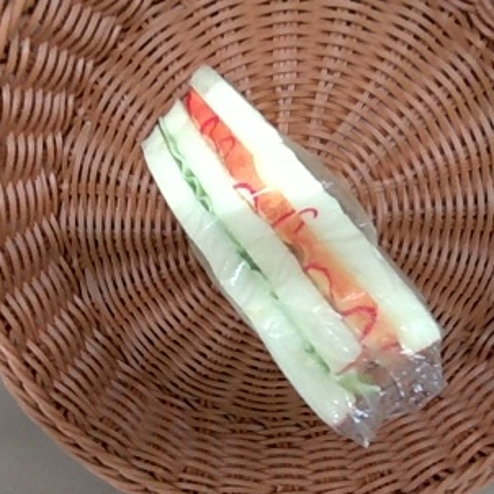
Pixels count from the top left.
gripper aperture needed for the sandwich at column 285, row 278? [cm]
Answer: 5.6 centimetres
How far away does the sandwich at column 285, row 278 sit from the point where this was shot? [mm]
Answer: 212 millimetres
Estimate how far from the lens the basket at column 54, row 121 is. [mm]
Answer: 282 millimetres
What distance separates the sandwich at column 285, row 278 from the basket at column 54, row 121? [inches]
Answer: 5.5 inches
